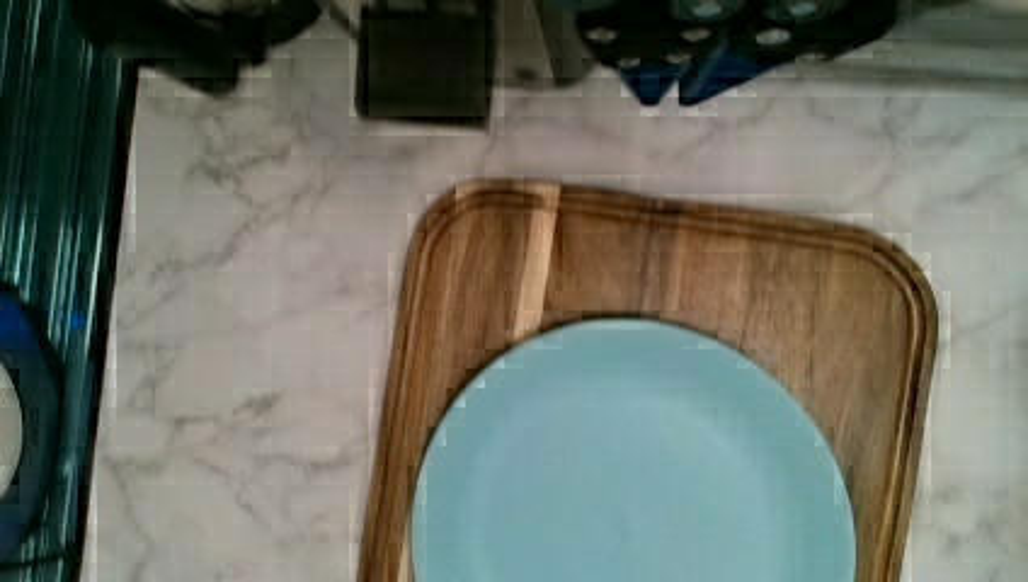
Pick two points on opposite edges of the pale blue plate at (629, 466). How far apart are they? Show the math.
Physical size ≈ 22.7 cm
Opposite edges: (430, 451), (830, 451)
Size in the image = 830 - 430 = 400 px
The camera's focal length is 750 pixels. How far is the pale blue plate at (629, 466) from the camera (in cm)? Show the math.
Depth = focal length × physical size / size in the image = 750 × 22.7 / 400 = 42.6 cm
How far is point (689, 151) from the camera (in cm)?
45.6
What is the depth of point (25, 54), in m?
0.523
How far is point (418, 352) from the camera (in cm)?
47.0
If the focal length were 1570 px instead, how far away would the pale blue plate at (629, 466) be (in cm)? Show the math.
Depth = focal length × physical size / size in the image = 1570 × 22.7 / 400 = 89.1 cm
